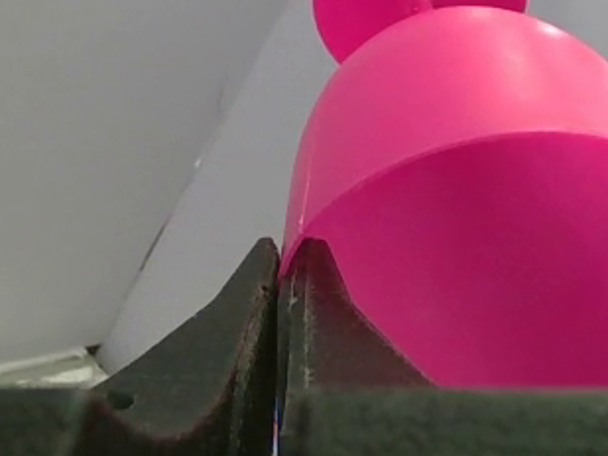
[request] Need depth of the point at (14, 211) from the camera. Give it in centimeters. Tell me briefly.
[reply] Relative to the camera, the point at (14, 211) sits at a depth of 86 cm.
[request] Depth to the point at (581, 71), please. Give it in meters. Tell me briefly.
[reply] The distance between the lens and the point at (581, 71) is 0.14 m.
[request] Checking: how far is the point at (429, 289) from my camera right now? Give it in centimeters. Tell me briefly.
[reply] The point at (429, 289) appears at a camera distance of 17 cm.
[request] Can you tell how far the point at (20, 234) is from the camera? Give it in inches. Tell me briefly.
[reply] Along the camera's viewing axis, the point at (20, 234) is 35 in out.
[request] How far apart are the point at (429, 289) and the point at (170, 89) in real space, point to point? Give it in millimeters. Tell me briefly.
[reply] The point at (170, 89) lies at a distance from the point at (429, 289) of about 802 mm.
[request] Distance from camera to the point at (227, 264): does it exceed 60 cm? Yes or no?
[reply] Yes
